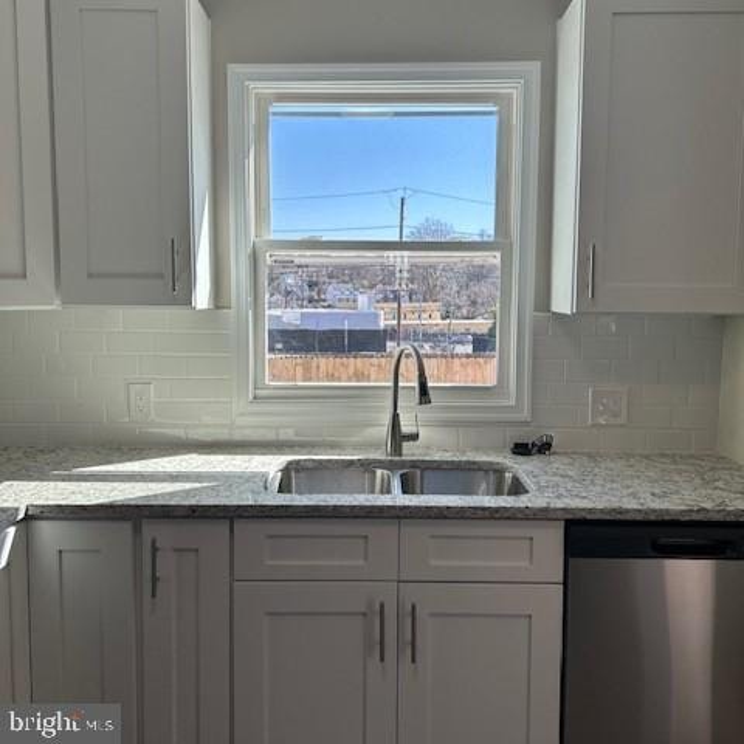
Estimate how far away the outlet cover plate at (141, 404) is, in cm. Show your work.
Endpoints: (139, 381), (139, 421)
Physical size ≈ 13.4 cm
Size in pixels = 421 - 381 = 40 px
Focal length ≈ 730 px
Depth = focal length * physical size / size in pixels = 730 * 13.4 / 40 = 244.6 cm
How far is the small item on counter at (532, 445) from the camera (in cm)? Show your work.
Endpoints: (510, 447), (553, 444)
Physical size ≈ 14.0 cm
Size in pixels = sqrt((553 - 510)^2 + (447 - 444)^2) = 43 px
Depth = focal length * physical size / size in pixels = 730 * 14.0 / 43 = 237.7 cm
